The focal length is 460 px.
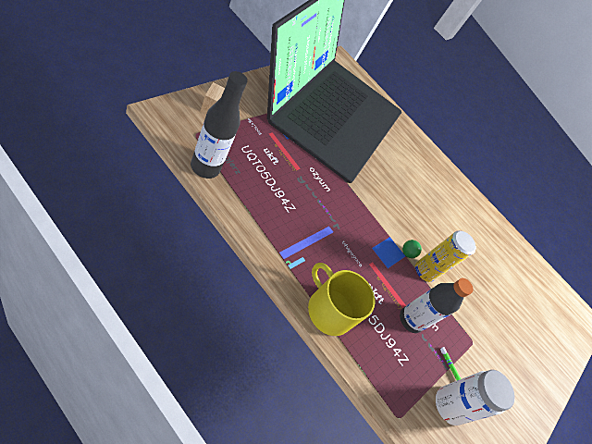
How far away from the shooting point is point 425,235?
3.467ft

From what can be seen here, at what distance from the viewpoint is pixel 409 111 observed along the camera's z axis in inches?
110.24

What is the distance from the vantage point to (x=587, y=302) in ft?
8.18

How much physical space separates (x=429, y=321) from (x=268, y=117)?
1.806 ft

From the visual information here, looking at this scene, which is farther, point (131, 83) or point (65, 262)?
point (131, 83)

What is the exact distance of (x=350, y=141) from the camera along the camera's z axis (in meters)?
1.10

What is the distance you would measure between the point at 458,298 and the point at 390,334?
0.15 meters

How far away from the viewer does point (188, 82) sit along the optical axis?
2207 millimetres

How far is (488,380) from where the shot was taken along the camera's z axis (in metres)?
0.75

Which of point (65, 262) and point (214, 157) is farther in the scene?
point (214, 157)

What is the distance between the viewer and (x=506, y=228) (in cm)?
118.6

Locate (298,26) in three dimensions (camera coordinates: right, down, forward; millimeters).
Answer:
(5, -412, 972)

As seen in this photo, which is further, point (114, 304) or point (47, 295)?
point (114, 304)

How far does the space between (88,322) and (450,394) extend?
1.958 feet

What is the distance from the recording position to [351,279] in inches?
32.67

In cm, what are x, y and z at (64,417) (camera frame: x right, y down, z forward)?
(-65.9, 55.7, 131.4)

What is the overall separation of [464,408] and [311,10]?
83.8 cm

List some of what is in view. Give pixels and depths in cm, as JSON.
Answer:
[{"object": "mug", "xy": [343, 297], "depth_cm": 87.2}, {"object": "bottle", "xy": [435, 305], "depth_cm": 81.7}, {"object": "laptop", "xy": [323, 92], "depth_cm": 116.8}]
